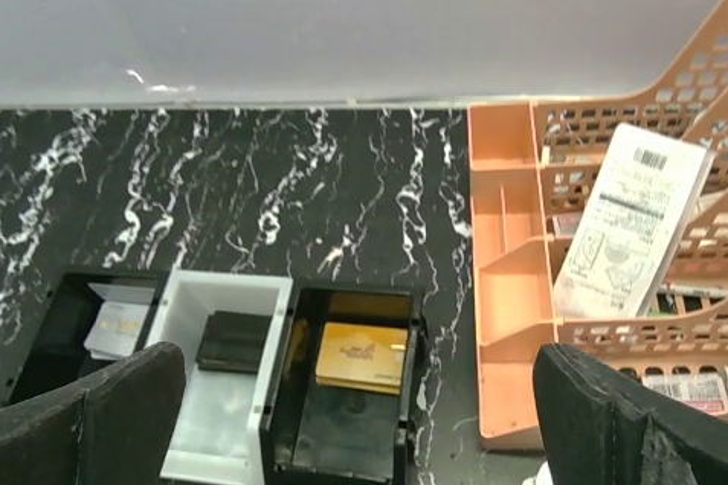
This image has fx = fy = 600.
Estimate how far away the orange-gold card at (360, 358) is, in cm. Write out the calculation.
Actual size ≈ 5.9 cm
Endpoints: (358, 386), (364, 326)
Size in the image = √((364 − 358)² + (386 − 326)²) = 60 px
Distance from the camera = focal length × actual size / size in the image = 600 × 5.9 / 60 = 59.0 cm
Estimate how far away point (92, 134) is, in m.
0.778
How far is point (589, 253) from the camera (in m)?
0.514
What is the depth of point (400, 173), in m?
0.689
